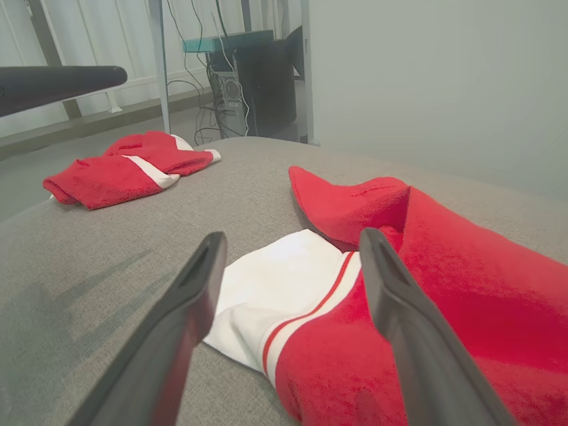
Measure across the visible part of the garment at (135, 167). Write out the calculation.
True span: about 21.1 cm
Opposite edges: (62, 203), (187, 142)
Span in pixels = sqrt((187 - 62)^2 + (203 - 142)^2) = 139 px
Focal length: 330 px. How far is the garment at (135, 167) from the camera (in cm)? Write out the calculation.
Depth = focal length * true span / span in pixels = 330 * 21.1 / 139 = 50.1 cm
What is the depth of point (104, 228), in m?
0.365
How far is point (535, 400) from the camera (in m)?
0.108
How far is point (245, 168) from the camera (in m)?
0.470
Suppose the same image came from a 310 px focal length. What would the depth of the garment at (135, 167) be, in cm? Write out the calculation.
Depth = focal length * true span / span in pixels = 310 * 21.1 / 139 = 47.1 cm
